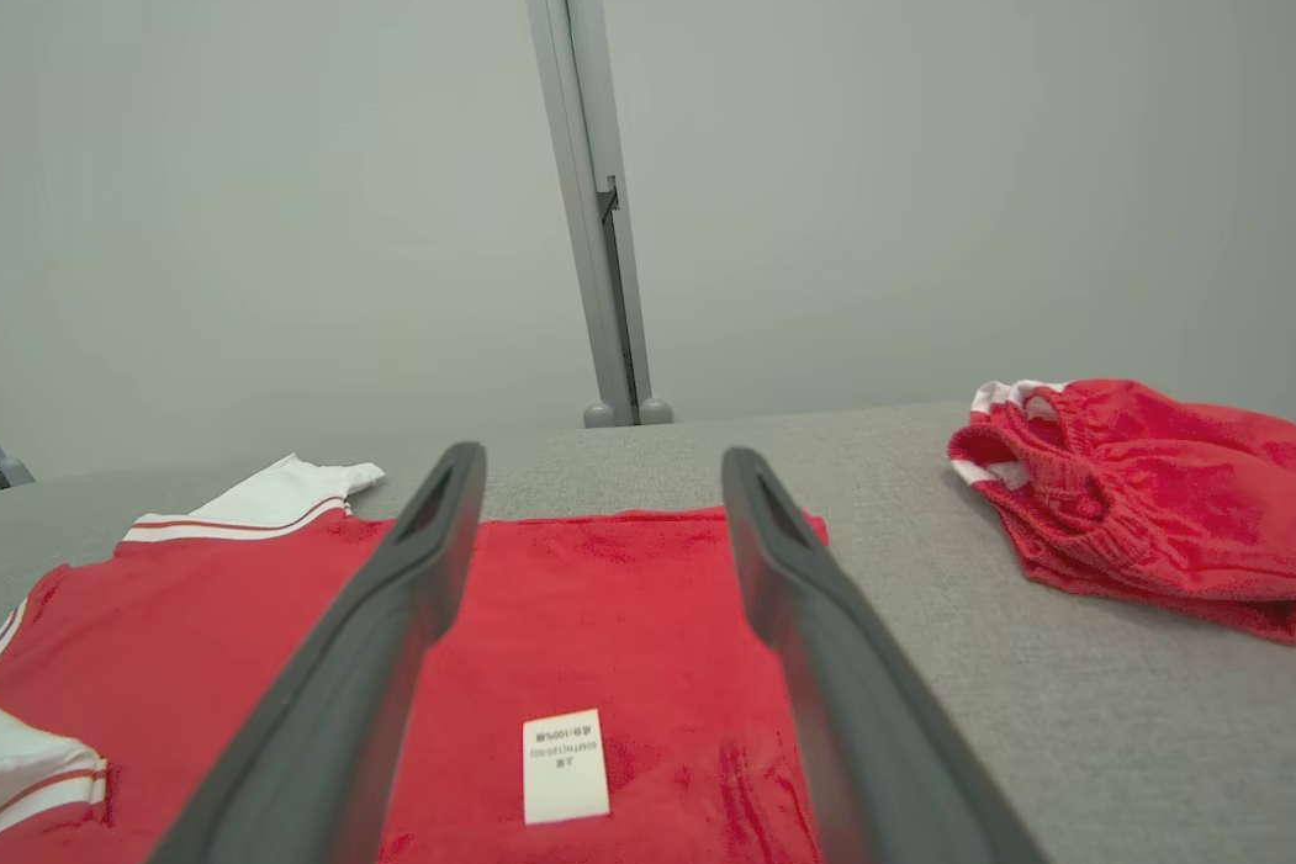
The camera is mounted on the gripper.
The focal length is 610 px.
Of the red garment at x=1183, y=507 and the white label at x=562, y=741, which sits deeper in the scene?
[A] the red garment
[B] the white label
A
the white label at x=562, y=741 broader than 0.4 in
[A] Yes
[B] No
A
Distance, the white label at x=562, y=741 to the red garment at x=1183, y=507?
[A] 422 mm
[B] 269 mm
B
